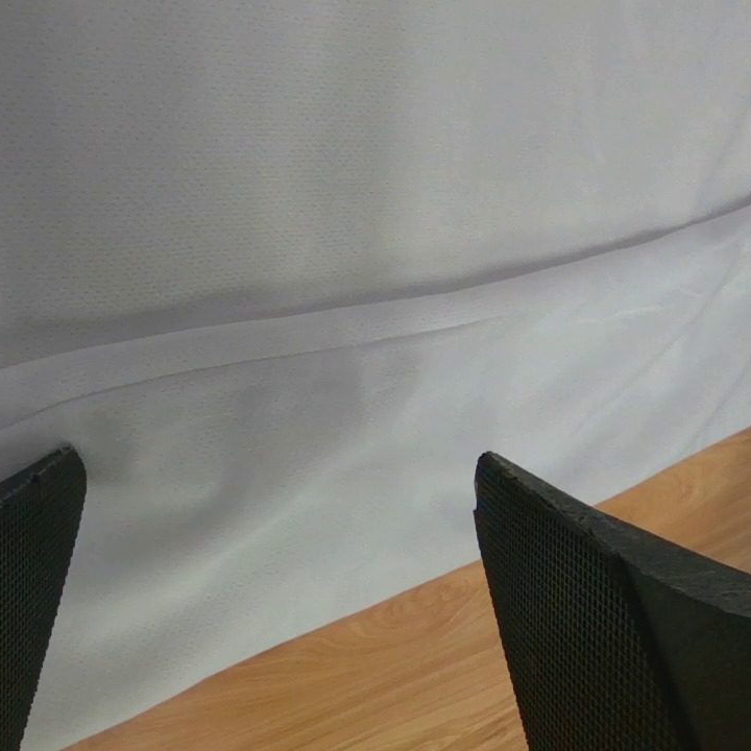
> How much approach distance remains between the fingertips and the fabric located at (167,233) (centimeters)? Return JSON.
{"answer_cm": 3.7}
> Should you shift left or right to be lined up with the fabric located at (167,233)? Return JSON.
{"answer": "left"}
